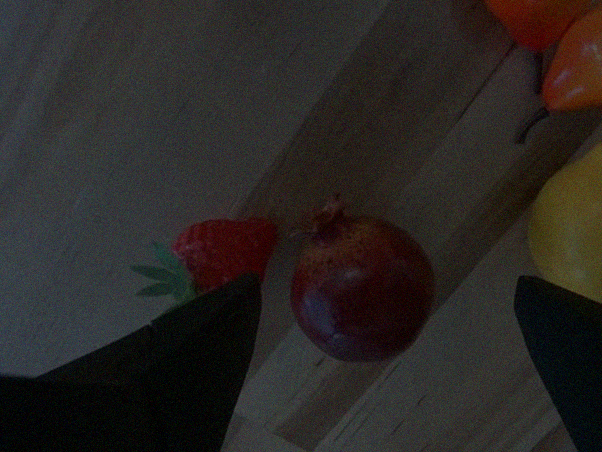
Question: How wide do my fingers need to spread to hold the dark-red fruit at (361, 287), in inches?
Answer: 1.8 inches.

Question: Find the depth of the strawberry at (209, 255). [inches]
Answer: 5.0 inches.

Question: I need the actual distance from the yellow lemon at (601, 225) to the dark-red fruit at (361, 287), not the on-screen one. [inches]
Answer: 3.0 inches.

